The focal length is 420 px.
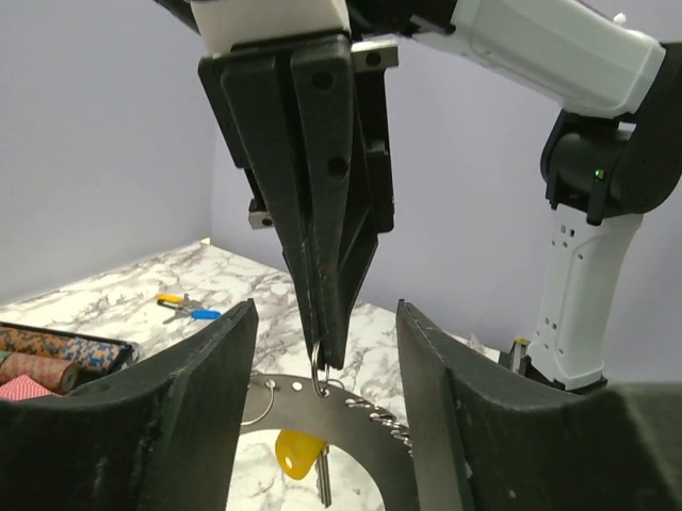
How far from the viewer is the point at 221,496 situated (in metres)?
0.108

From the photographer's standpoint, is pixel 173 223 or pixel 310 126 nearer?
pixel 310 126

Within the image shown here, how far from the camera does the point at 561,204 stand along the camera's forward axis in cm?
38.2

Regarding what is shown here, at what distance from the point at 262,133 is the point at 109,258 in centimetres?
75.8

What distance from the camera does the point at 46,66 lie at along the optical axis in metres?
0.600

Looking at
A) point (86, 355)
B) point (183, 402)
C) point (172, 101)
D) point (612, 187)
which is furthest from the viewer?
point (172, 101)

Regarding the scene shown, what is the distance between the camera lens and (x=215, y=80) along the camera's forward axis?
163 mm

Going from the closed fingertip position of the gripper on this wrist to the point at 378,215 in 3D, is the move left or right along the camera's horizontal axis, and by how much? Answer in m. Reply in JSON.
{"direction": "right", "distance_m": 0.024}

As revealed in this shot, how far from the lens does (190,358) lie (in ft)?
0.304

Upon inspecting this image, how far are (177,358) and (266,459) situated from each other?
1.380ft

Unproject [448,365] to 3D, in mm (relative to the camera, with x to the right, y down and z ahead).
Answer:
(22, 23, 89)

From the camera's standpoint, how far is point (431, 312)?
855 mm

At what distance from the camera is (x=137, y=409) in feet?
0.213

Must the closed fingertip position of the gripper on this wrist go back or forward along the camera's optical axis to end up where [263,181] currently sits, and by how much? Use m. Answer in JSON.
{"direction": "forward", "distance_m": 0.020}

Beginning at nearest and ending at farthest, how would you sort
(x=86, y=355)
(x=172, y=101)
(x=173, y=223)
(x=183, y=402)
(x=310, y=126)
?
(x=183, y=402), (x=310, y=126), (x=86, y=355), (x=172, y=101), (x=173, y=223)

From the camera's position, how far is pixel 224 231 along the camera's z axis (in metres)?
1.022

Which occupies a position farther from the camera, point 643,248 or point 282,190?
point 643,248

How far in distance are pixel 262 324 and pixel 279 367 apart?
0.391 ft

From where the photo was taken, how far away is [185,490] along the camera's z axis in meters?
0.084

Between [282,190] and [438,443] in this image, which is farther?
[282,190]

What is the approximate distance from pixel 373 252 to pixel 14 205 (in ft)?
2.145

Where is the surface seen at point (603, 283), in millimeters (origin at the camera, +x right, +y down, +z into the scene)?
(244, 22, 389)

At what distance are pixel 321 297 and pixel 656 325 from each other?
0.746m

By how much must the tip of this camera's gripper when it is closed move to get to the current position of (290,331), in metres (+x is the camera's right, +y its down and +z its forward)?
(-0.084, 0.101, 0.556)

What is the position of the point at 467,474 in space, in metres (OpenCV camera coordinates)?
(0.020, 0.035, 0.068)

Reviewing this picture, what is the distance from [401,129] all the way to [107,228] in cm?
57.7

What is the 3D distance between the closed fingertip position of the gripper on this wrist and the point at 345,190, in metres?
0.050
